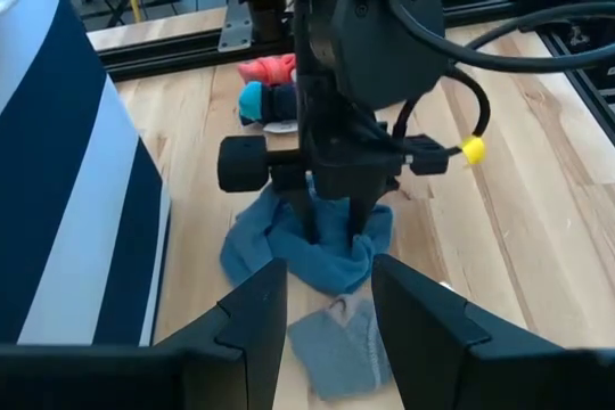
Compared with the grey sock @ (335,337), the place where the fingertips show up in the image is higher.
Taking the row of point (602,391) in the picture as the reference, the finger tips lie above it.
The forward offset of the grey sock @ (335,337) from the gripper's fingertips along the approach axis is 16.2 centimetres.
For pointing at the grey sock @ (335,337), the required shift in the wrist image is down.
